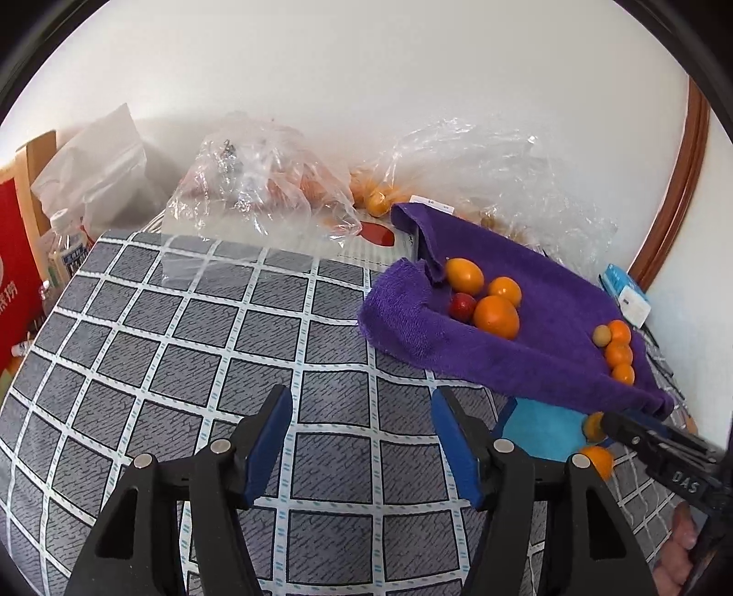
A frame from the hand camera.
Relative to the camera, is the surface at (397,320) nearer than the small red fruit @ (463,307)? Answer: Yes
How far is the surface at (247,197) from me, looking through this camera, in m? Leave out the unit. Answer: 0.22
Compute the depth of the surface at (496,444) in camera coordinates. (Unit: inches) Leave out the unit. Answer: 3
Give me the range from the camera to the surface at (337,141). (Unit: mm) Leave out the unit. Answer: 361
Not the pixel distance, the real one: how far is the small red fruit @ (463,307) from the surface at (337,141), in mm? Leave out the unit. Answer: 321
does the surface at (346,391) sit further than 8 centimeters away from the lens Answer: Yes
